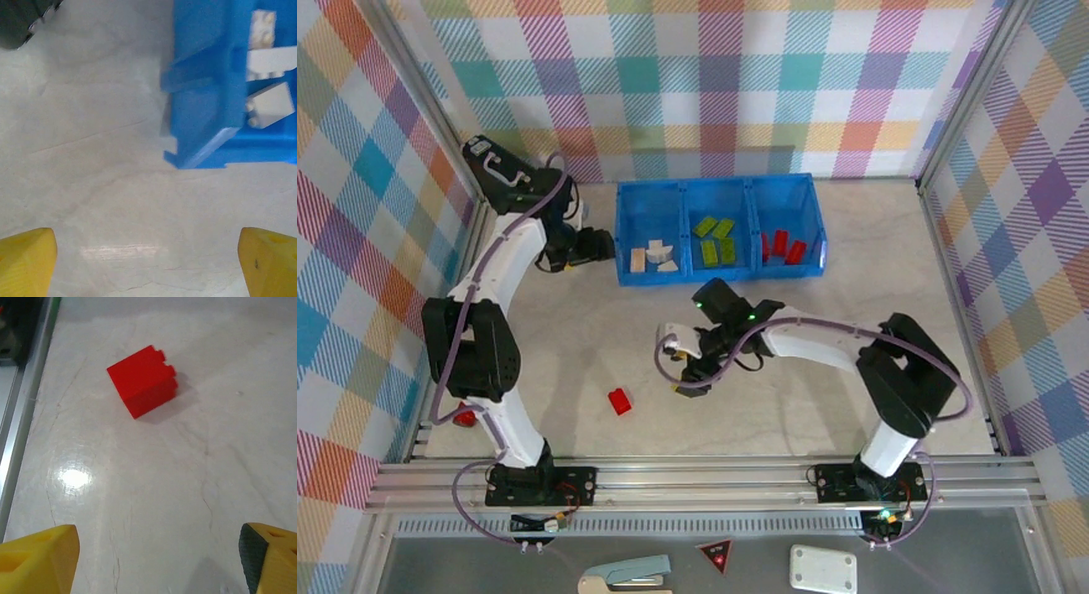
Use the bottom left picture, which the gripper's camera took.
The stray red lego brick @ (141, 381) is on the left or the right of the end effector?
Left.
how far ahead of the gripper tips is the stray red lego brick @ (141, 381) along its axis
10.5 cm.
